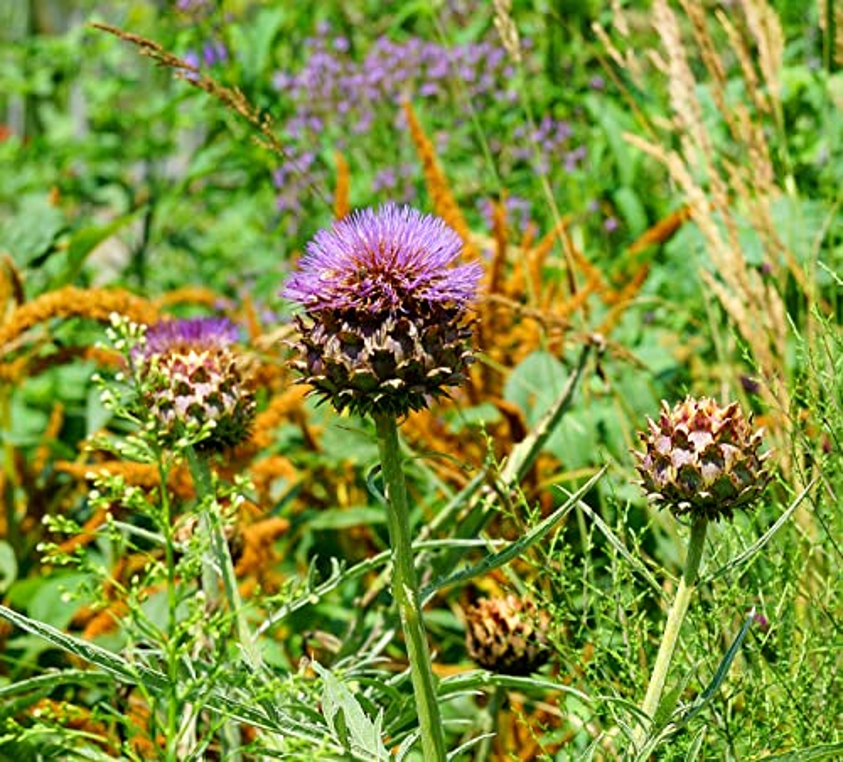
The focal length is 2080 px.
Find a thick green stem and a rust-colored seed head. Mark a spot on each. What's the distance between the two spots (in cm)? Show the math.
Thick green stem: pixel (673, 626), depth ≈ 109.7 cm
Rust-colored seed head: pixel (702, 459), depth ≈ 111.2 cm
Offset in the image plane ≈ 8.9 cm
Depth offset = 111.2 - 109.7 = 1.5 cm
Distance = sqrt(offset in the image plane^2 + depth offset^2) = sqrt(8.9^2 + 1.5^2) = 9.0 cm
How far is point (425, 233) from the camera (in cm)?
112.2
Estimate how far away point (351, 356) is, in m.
1.095
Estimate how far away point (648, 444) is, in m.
1.149
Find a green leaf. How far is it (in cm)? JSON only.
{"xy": [513, 547], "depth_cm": 106.2}
